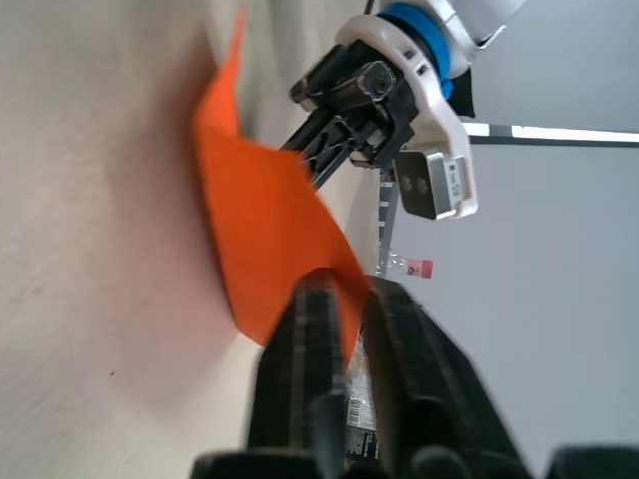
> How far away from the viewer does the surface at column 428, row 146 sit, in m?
0.197 meters, roughly.
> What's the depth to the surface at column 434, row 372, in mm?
Roughly 64 millimeters from the viewpoint.
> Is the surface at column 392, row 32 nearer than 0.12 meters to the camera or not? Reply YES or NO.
NO
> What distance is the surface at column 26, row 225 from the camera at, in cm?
Estimated at 8.3 centimeters.
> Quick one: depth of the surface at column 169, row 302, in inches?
Approximately 5.4 inches.
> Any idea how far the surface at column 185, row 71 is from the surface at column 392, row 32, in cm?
roughly 9.5 centimeters
